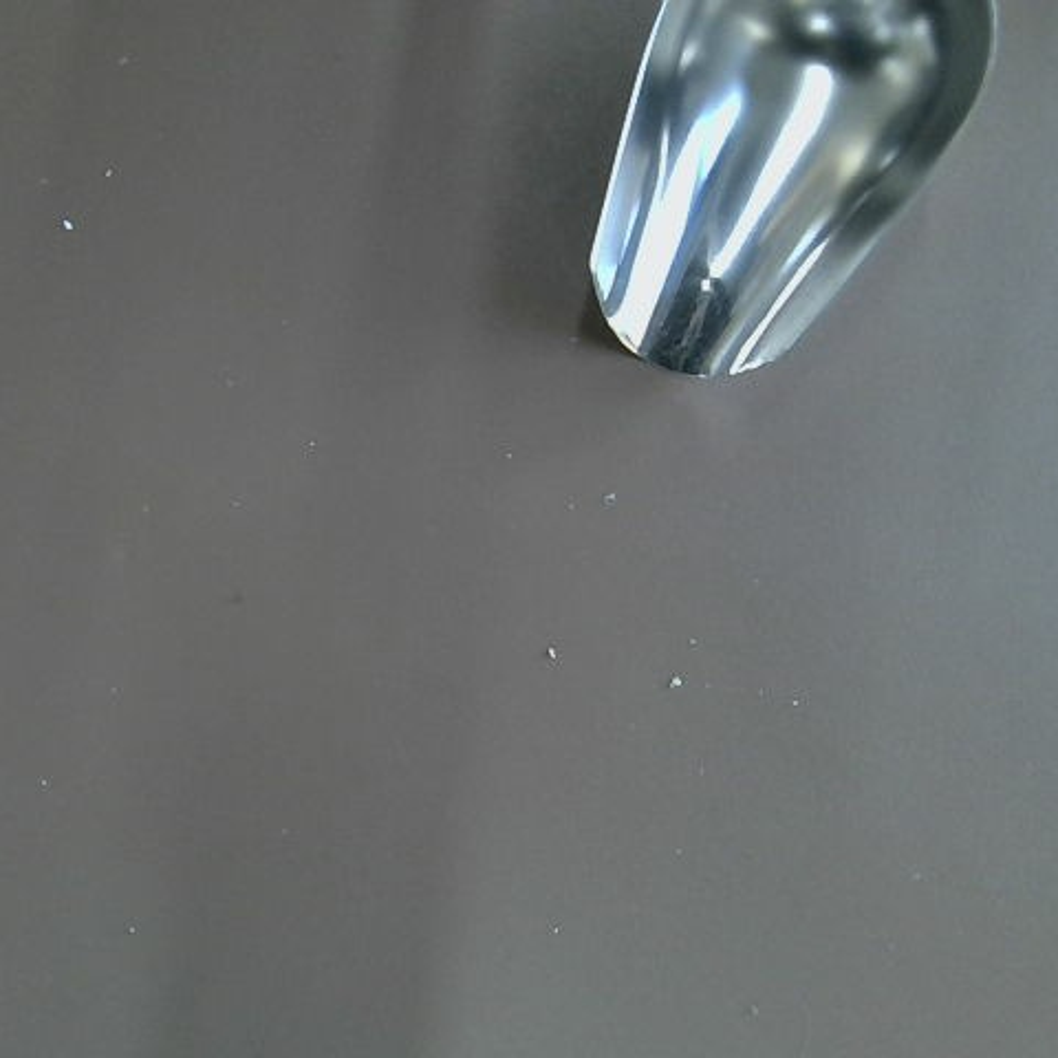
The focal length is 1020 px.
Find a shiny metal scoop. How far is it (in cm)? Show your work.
Position in the image: (783, 153)
Edges: (621, 129), (907, 205)
Size in the image = sqrt((907 - 621)^2 + (205 - 129)^2) = 296 px
Actual size ≈ 9.1 cm
Distance = focal length * actual size / size in the image = 1020 * 9.1 / 296 = 31.4 cm
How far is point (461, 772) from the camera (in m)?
0.33
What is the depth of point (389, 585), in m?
0.34
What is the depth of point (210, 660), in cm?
34.1
